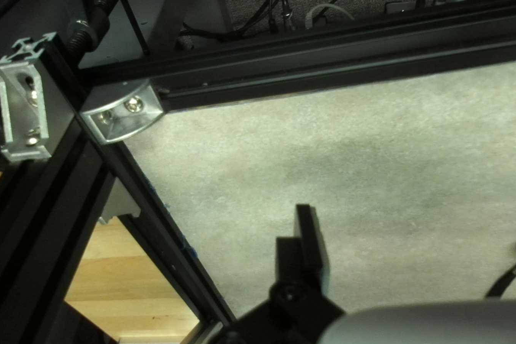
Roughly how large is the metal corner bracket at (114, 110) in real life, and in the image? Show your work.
True size ≈ 3.5 cm
Opposite edges: (86, 124), (156, 92)
Size in the image = √((156 − 86)² + (124 − 92)²) = 77 px
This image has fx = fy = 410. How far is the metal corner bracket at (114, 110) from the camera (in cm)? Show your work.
Distance from the camera = focal length × true size ÷ size in the image = 410 × 3.5 ÷ 77 = 18.6 cm
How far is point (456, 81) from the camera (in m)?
0.177
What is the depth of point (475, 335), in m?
0.074
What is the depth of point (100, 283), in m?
0.357
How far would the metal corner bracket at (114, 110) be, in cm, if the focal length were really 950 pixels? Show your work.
Distance from the camera = focal length × true size ÷ size in the image = 950 × 3.5 ÷ 77 = 43.2 cm
